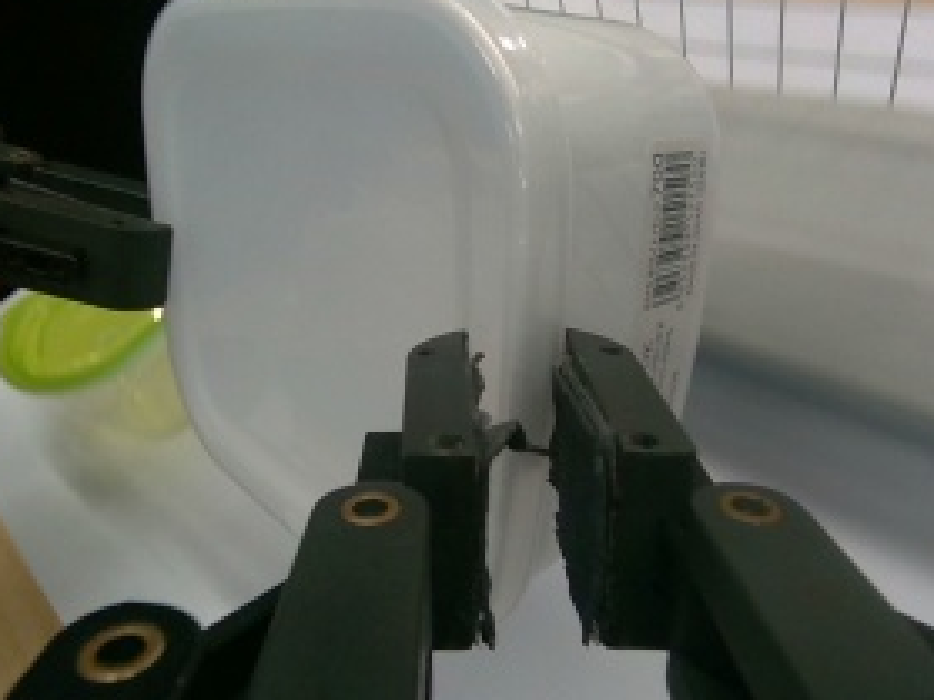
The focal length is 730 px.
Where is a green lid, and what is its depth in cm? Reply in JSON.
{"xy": [68, 343], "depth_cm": 32.3}
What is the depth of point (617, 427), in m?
0.08
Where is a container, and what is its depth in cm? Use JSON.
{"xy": [430, 155], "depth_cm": 12.6}
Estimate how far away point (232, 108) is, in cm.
17.6
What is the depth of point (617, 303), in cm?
13.8
